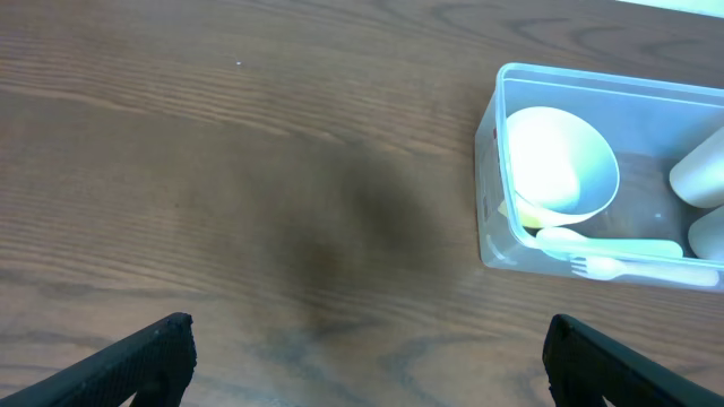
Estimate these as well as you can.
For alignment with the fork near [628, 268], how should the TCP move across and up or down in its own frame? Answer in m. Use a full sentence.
Move the gripper 0.228 metres to the right and 0.116 metres down.
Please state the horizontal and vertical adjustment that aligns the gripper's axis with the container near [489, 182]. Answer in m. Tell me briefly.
Go 0.115 metres to the right and 0.060 metres down.
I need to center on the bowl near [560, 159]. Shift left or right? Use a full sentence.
To reach the bowl near [560, 159], the hand has to go right.
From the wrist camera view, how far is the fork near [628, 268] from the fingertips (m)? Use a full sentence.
The Euclidean distance from the gripper fingertips to the fork near [628, 268] is 0.317 metres.
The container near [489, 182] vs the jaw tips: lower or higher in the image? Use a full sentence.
The container near [489, 182] is higher in the image.
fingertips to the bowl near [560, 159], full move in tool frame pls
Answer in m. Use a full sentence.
The gripper should go 0.205 metres to the right, 0.055 metres down and 0.295 metres forward.
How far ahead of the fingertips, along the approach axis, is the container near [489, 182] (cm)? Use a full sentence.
Along where the gripper points, the separation between its tips and the container near [489, 182] is 24.5 centimetres.
